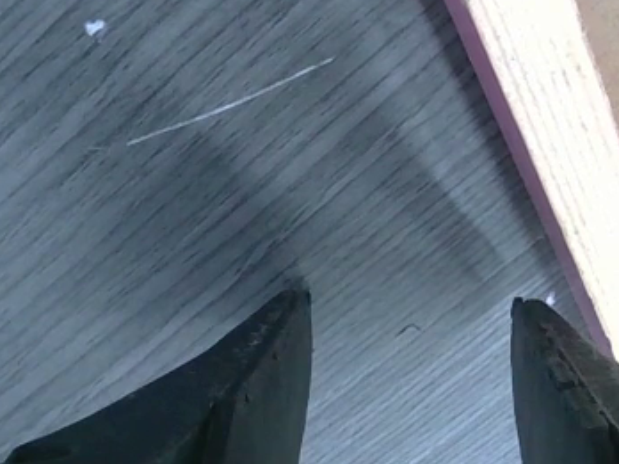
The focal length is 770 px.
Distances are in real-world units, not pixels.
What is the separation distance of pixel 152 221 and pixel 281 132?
0.092 ft

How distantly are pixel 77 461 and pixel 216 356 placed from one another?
0.040 metres

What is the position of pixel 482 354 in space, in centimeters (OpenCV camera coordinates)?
(3.8, 2.7, 16.4)

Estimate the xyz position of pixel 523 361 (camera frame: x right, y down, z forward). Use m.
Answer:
(0.036, 0.022, 0.126)

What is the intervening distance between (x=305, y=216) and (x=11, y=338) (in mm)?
58

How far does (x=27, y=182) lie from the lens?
13.5cm

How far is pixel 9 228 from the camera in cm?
13.9

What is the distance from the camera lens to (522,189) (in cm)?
14.5

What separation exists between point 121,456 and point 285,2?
3.00 inches

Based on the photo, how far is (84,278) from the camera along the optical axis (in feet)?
0.475

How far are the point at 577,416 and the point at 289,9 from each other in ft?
0.252

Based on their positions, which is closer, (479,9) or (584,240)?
(479,9)

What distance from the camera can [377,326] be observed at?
15.7 cm

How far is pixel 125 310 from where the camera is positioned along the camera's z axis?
5.87 inches

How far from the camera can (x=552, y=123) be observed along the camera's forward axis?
118 millimetres

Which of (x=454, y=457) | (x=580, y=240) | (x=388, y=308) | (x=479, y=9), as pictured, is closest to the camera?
(x=479, y=9)

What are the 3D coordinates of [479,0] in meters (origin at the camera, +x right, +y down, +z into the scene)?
(0.024, -0.033, 0.107)

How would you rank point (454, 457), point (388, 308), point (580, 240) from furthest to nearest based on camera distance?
point (454, 457) → point (388, 308) → point (580, 240)

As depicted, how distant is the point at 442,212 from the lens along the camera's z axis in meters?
0.145

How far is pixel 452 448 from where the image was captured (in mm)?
177

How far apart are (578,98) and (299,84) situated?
1.82 inches

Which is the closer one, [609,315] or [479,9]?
[479,9]

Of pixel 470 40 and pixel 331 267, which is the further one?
pixel 331 267
